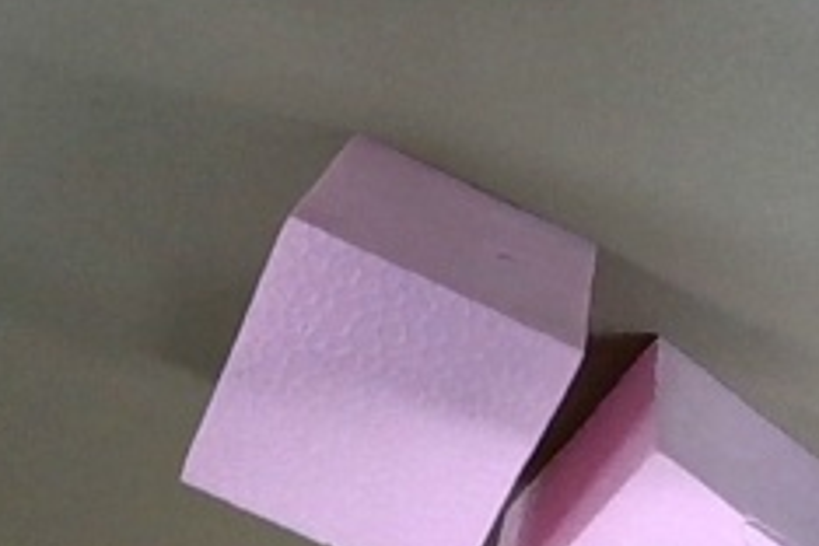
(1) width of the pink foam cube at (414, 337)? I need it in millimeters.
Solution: 58 millimetres.
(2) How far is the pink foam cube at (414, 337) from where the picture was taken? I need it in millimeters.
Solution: 247 millimetres.
